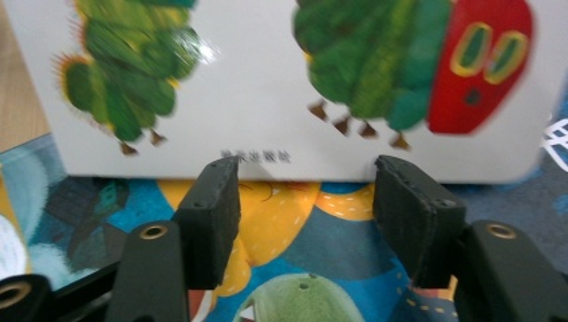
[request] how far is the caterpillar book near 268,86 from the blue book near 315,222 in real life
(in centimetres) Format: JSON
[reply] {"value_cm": 5.2}
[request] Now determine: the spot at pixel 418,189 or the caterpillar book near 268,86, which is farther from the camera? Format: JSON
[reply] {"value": "caterpillar book near 268,86"}
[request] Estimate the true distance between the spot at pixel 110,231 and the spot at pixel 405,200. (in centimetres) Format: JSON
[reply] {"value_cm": 11.0}
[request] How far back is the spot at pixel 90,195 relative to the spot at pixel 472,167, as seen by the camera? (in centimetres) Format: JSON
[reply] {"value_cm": 2.3}
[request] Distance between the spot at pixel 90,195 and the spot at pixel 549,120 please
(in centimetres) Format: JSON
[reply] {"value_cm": 17.9}
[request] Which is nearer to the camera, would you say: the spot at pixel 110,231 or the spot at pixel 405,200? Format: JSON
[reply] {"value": "spot at pixel 405,200"}
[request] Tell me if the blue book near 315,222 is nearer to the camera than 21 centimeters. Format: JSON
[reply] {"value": true}
